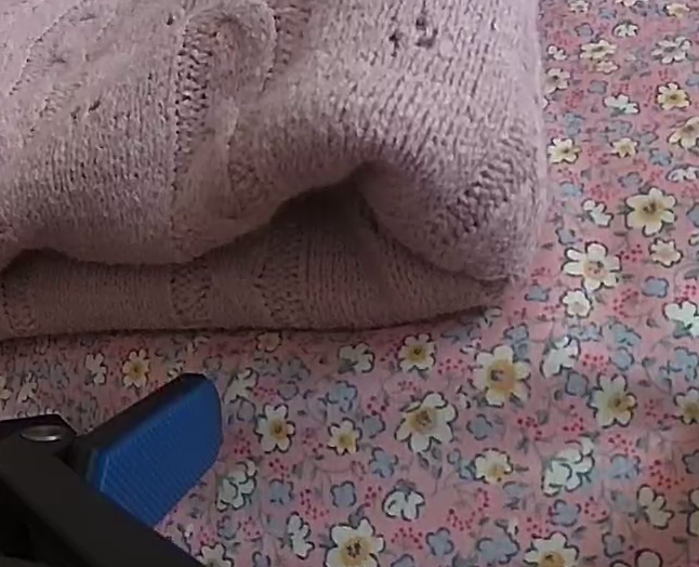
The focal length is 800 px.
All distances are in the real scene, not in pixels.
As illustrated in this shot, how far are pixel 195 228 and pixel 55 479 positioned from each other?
9.1 centimetres

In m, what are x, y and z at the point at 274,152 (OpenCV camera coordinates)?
(-0.014, -0.024, 0.147)

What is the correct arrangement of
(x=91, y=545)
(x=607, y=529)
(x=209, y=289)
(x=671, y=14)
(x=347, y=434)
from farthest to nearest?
(x=671, y=14), (x=209, y=289), (x=347, y=434), (x=607, y=529), (x=91, y=545)

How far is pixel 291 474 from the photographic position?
158mm

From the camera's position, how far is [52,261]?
0.627 feet

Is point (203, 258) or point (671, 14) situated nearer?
point (203, 258)

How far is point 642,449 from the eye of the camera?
13.6cm

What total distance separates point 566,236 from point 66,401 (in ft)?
0.404

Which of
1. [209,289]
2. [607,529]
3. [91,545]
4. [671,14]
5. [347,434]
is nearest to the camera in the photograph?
[91,545]

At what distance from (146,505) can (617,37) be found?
17.7cm

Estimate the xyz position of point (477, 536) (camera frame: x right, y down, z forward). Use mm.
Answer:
(22, 46, 140)

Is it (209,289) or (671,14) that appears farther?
(671,14)

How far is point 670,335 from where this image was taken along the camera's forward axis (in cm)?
14.5

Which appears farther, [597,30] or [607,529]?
[597,30]

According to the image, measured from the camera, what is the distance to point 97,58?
0.649 ft

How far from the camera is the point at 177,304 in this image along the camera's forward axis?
0.184 metres

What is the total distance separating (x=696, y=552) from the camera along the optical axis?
0.123m

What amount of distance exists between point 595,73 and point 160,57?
0.369ft

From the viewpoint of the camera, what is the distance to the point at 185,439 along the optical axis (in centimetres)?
12.1

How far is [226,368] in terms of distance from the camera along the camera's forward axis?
0.177 metres

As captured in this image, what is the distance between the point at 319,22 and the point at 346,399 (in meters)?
0.075

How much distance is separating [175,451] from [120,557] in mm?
47

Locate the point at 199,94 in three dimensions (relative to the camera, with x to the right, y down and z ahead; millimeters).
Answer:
(-32, -38, 163)
